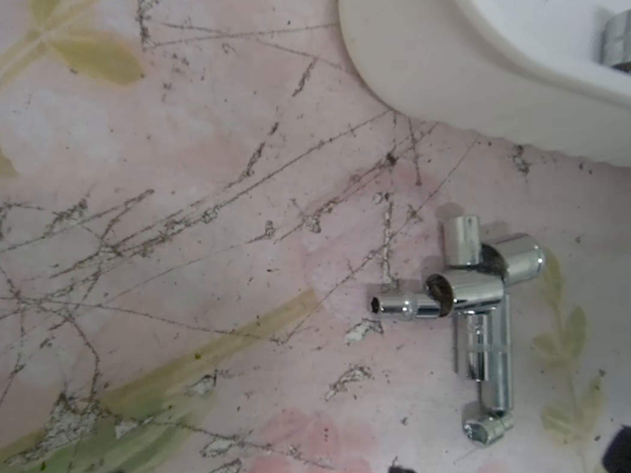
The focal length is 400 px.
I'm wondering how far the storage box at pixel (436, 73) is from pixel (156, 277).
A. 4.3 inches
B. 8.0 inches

A

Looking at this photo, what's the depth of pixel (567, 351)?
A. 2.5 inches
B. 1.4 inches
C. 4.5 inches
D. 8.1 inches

D

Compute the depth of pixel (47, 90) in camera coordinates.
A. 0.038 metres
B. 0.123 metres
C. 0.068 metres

B

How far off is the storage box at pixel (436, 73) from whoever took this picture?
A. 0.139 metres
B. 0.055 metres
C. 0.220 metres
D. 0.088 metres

A

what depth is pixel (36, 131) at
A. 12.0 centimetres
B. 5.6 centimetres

A

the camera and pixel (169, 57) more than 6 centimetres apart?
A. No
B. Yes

B

